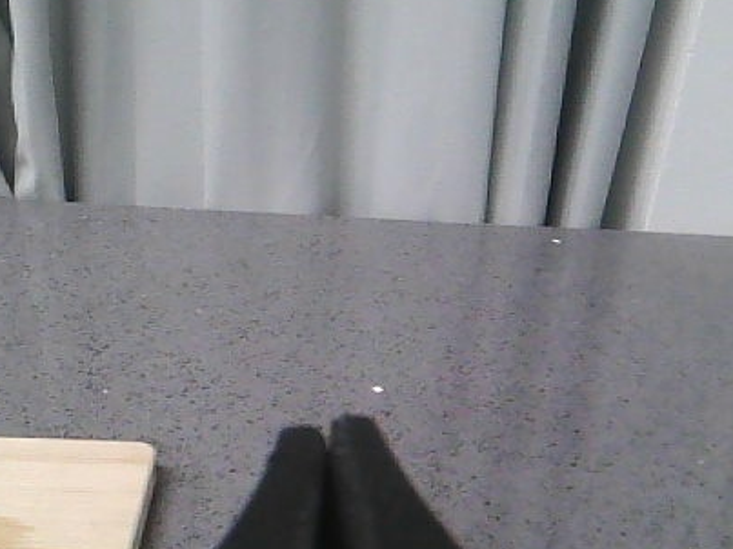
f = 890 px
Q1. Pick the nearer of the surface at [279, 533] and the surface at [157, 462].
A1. The surface at [279, 533]

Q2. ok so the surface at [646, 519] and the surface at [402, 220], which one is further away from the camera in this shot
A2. The surface at [402, 220]

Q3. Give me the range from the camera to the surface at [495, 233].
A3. Around 727 mm

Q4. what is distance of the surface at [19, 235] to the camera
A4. Around 657 mm

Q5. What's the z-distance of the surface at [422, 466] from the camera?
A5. Around 461 mm

